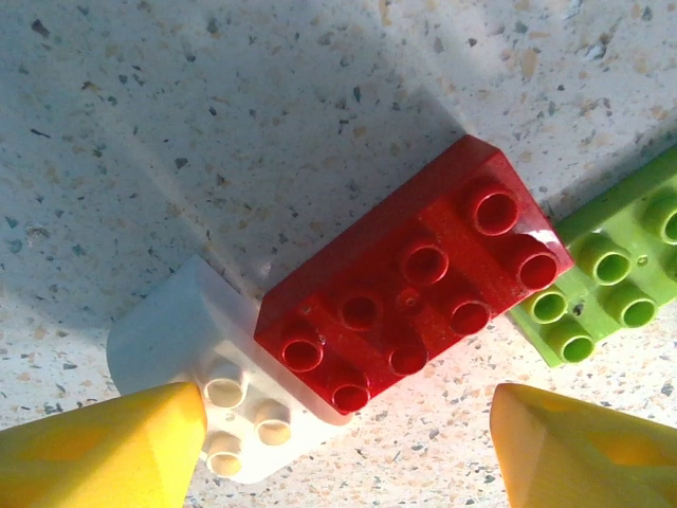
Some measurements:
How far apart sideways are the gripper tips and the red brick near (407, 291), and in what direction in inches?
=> 0.5 inches to the right
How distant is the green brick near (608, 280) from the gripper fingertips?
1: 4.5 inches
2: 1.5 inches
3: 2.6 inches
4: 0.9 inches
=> 3
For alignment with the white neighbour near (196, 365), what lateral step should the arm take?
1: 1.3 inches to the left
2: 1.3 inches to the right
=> 1
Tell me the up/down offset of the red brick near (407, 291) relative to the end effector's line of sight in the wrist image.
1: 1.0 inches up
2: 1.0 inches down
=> 1
